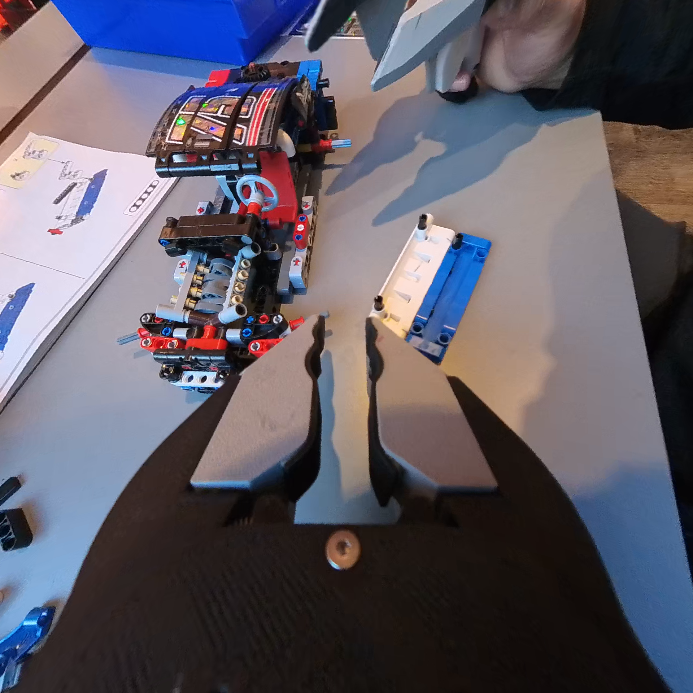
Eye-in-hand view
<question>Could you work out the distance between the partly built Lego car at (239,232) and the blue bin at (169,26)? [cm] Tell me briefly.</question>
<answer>~35.4 cm</answer>
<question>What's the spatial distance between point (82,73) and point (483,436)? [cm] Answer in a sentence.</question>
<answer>The distance is about 58.1 cm.</answer>
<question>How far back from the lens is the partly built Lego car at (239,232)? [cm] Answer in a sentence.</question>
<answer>The depth is 15.2 cm.</answer>
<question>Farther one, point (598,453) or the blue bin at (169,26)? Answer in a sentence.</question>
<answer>The blue bin at (169,26) lies farther out.</answer>
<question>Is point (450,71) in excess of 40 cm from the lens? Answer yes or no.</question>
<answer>no</answer>
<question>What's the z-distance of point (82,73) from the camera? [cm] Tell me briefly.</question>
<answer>35.7 cm or so.</answer>
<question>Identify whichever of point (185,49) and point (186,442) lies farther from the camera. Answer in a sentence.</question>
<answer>I'd go with point (185,49).</answer>
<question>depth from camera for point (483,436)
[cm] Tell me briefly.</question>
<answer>7.4 cm from the camera.</answer>
